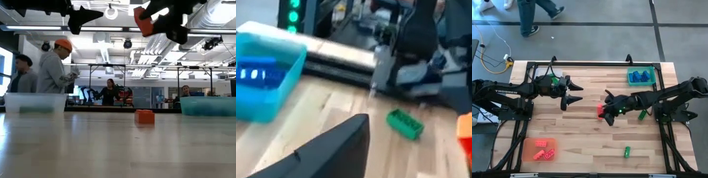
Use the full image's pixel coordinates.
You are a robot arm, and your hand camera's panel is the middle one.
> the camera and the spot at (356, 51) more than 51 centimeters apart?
Yep
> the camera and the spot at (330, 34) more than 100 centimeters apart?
Yep
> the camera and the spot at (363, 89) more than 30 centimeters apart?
Yep
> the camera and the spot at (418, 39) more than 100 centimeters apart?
Nope
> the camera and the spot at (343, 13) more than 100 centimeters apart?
Yep
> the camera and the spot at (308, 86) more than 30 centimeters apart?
Yep
